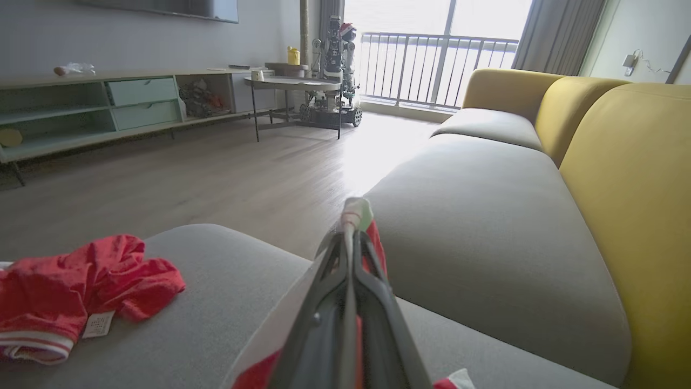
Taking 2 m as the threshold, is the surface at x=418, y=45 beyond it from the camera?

yes

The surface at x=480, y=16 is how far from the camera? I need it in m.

2.96 m

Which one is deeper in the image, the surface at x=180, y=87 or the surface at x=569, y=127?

the surface at x=180, y=87

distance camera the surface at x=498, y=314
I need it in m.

0.43 m

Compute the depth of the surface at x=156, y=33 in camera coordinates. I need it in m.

1.95 m

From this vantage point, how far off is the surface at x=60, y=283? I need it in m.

0.27 m

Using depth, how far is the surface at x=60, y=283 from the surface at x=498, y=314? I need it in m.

0.59 m

